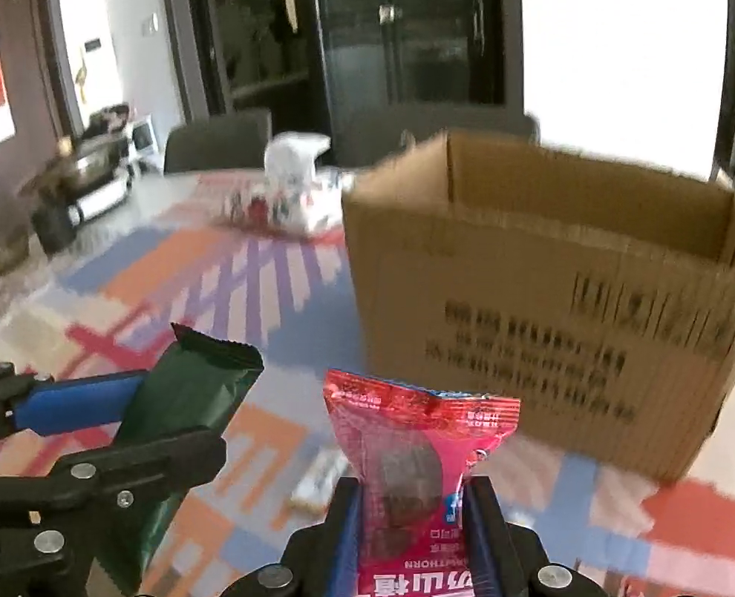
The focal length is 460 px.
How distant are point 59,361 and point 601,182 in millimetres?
561

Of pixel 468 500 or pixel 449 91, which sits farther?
pixel 449 91

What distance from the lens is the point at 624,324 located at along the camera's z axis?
189 mm

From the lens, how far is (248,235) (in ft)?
2.020

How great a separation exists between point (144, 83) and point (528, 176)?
2351 millimetres

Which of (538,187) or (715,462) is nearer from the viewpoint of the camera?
(715,462)

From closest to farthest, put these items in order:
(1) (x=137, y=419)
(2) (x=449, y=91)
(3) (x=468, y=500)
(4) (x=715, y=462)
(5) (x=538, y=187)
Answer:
(3) (x=468, y=500), (1) (x=137, y=419), (4) (x=715, y=462), (5) (x=538, y=187), (2) (x=449, y=91)

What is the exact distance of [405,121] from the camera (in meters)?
0.790

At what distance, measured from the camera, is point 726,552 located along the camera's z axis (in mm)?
171

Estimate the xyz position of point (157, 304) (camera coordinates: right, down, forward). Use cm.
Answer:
(-24.7, 0.0, 50.0)

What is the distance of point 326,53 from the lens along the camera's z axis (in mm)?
1615

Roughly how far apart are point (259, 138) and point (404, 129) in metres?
0.399

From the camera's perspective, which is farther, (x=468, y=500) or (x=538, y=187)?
(x=538, y=187)

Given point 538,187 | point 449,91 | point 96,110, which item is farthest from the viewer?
point 96,110

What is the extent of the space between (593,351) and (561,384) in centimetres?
3.3

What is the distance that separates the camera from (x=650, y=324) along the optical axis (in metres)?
0.180

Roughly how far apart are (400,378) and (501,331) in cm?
9.7

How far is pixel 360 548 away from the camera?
3.91 inches

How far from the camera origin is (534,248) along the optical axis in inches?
7.86

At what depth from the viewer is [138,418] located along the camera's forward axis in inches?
5.47

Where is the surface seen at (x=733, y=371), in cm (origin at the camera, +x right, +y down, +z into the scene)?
(17.0, 2.8, 16.2)

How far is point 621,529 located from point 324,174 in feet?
1.750

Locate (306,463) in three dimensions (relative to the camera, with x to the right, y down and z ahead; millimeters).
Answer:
(-42, 106, 285)
